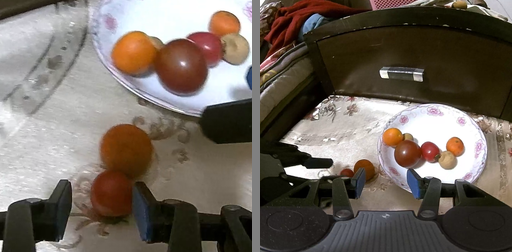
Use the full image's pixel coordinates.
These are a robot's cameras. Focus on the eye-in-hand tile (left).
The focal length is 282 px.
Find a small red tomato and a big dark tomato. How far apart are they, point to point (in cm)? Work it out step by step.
Small red tomato: pixel (112, 193), depth ≈ 14.9 cm
Big dark tomato: pixel (181, 67), depth ≈ 18.9 cm
Difference in the image plane ≈ 9.3 cm
Depth difference = 18.9 - 14.9 = 4.0 cm
Distance = sqrt(difference in the image plane^2 + depth difference^2) = sqrt(9.3^2 + 4.0^2) = 10.1 cm
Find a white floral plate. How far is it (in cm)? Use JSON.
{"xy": [174, 11], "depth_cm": 26.4}
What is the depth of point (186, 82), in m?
0.19
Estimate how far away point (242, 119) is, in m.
0.11
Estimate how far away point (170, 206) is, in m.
0.10
